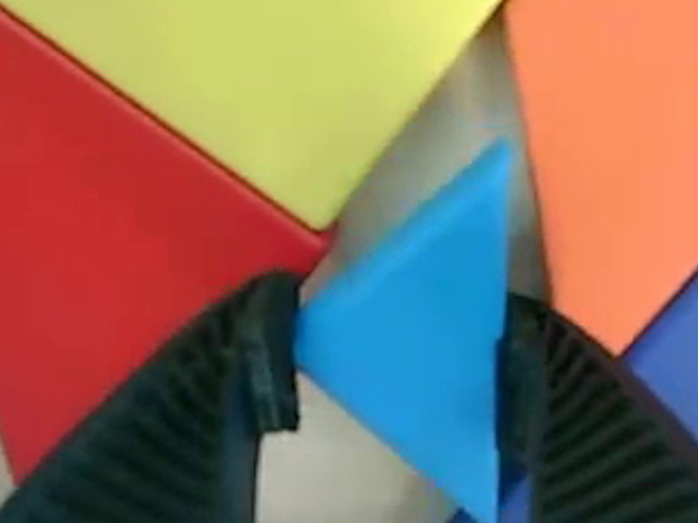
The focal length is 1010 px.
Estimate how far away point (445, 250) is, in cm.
11.0
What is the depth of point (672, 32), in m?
0.106
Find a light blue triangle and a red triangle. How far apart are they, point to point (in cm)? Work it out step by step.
Light blue triangle: at (400, 335), depth ≈ 11.2 cm
Red triangle: at (90, 230), depth ≈ 11.8 cm
Offset in the image plane ≈ 3.8 cm
Depth offset = 11.8 - 11.2 = 0.6 cm
Distance = sqrt(offset in the image plane^2 + depth offset^2) = sqrt(3.8^2 + 0.6^2) = 3.8 cm
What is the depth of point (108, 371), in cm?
12.4
